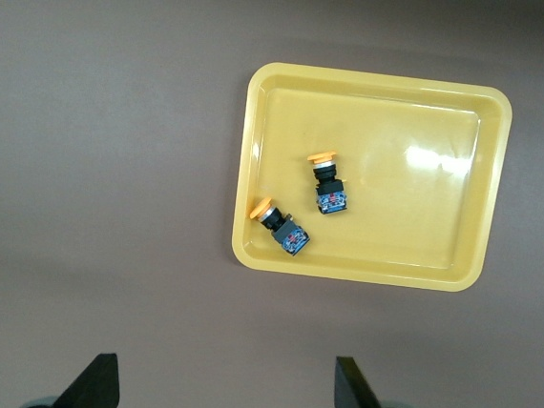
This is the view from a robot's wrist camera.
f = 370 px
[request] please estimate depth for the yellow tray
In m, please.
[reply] Its depth is about 0.506 meters.
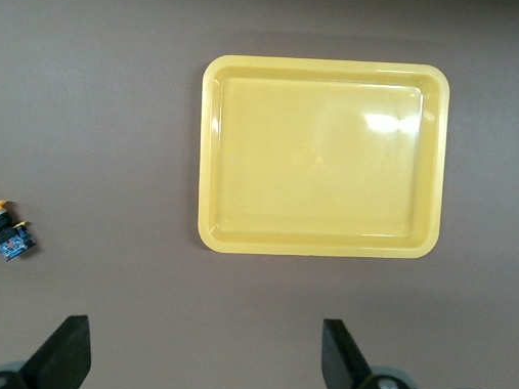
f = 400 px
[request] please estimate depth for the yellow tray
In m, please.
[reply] Its depth is about 0.560 meters.
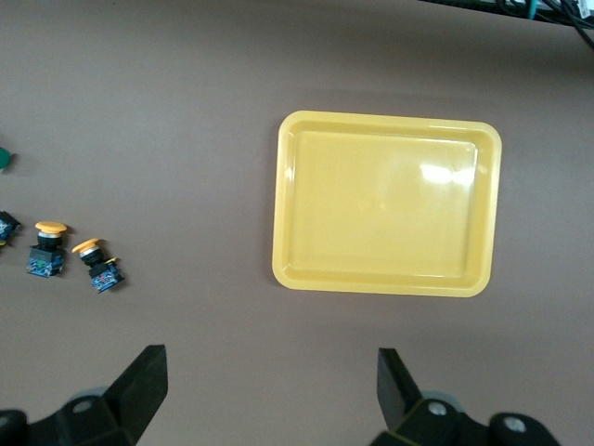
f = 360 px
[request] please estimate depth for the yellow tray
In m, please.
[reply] Its depth is about 0.561 meters.
